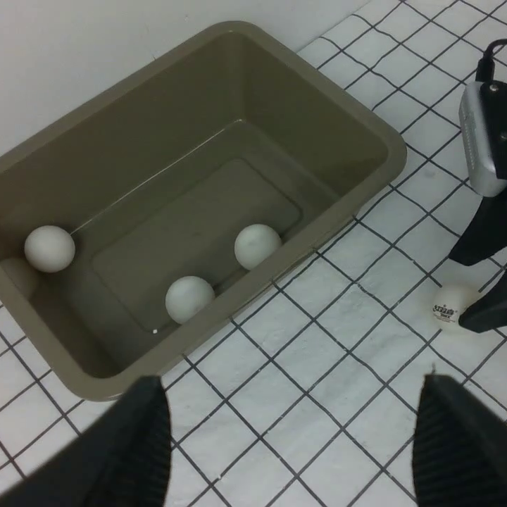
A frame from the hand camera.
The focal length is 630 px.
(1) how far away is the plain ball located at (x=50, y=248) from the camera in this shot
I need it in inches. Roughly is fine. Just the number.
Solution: 21
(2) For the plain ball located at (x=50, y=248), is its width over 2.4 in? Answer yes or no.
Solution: No.
